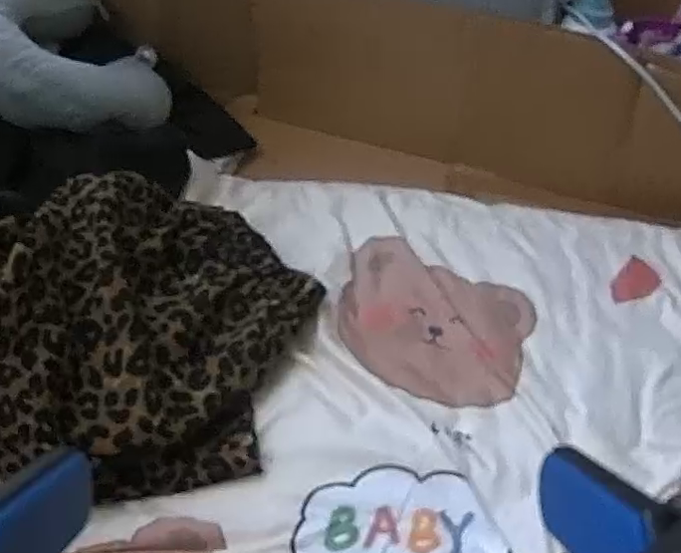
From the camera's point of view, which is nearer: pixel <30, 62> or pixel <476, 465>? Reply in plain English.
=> For pixel <30, 62> versus pixel <476, 465>, closer to the camera is pixel <476, 465>.
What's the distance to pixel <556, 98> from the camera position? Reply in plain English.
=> Pixel <556, 98> is at a depth of 857 millimetres.
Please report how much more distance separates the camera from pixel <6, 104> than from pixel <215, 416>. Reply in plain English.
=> With pixel <215, 416> set to zero depth, pixel <6, 104> sits at 117 millimetres.
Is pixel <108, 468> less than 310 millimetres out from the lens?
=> No.
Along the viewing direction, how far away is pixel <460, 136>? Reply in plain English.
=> The camera sees pixel <460, 136> at a depth of 954 millimetres.
